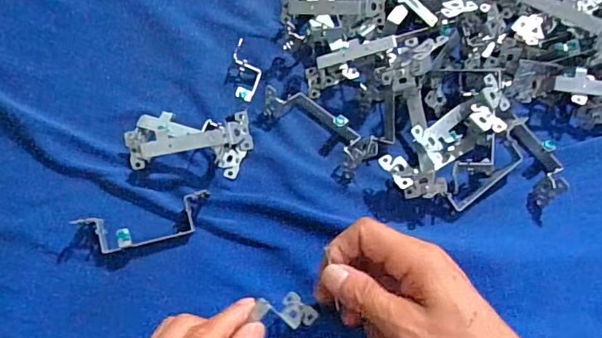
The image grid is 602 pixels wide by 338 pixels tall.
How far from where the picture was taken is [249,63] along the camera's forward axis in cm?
46.3

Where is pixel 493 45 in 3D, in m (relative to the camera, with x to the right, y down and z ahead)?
(0.169, -0.108, 0.427)

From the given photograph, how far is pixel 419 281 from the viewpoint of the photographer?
27.9cm

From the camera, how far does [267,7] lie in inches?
19.23

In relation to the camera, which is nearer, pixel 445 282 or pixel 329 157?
pixel 445 282

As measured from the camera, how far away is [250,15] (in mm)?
490

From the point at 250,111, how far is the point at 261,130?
0.069ft

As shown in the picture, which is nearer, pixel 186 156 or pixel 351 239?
pixel 351 239

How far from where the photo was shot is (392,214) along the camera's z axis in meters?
0.40

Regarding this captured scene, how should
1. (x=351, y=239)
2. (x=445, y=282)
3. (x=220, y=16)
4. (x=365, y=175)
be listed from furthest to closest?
(x=220, y=16), (x=365, y=175), (x=351, y=239), (x=445, y=282)

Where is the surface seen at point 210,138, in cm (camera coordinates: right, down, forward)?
(-7.4, -2.5, 39.5)

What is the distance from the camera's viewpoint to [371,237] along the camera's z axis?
0.990ft

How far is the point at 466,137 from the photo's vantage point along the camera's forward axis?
0.42 m

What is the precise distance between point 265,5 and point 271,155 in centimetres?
16.8

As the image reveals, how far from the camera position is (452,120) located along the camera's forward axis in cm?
42.1

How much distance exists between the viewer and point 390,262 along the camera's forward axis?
294mm

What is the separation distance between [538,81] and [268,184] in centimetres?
25.8

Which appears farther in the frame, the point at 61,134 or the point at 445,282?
the point at 61,134

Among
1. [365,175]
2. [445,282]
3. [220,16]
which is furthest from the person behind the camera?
[220,16]

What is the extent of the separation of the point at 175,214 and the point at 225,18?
215mm

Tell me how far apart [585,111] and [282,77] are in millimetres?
268

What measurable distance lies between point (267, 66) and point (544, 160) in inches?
10.17

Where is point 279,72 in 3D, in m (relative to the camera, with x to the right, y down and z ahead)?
(-0.020, -0.091, 0.460)
